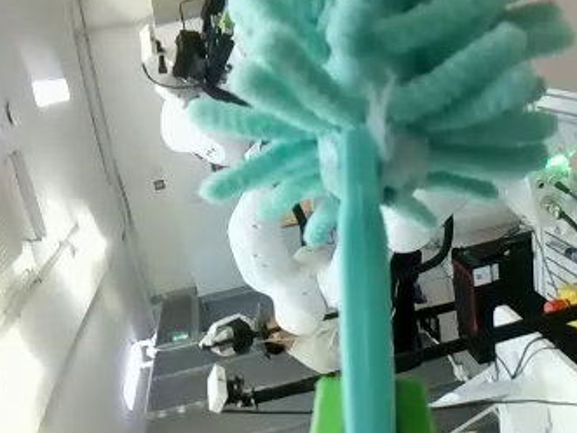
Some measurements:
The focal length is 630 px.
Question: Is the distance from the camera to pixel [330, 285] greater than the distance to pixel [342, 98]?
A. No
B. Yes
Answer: B.

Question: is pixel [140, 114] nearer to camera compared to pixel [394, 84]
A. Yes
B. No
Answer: B.

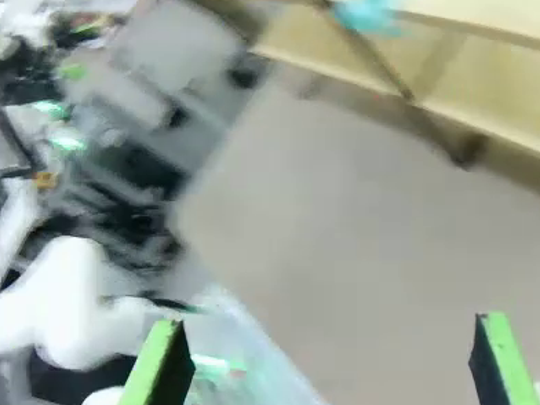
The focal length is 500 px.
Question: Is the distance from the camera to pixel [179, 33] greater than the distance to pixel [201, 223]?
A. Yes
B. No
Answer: A.

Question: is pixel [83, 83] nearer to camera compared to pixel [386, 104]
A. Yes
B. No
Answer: B.

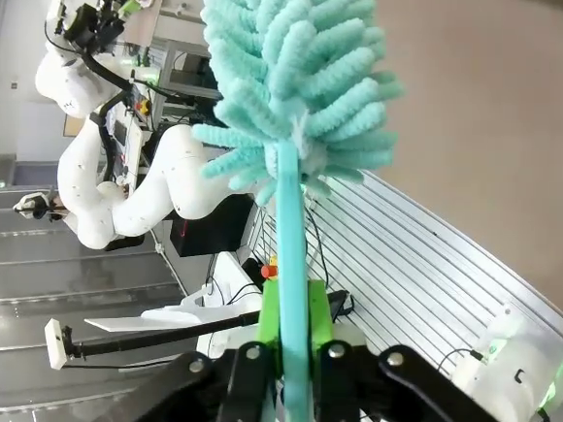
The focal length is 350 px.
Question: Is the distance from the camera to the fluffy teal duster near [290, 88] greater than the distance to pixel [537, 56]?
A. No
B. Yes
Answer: A.

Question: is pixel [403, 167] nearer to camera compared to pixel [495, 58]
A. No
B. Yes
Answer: A.

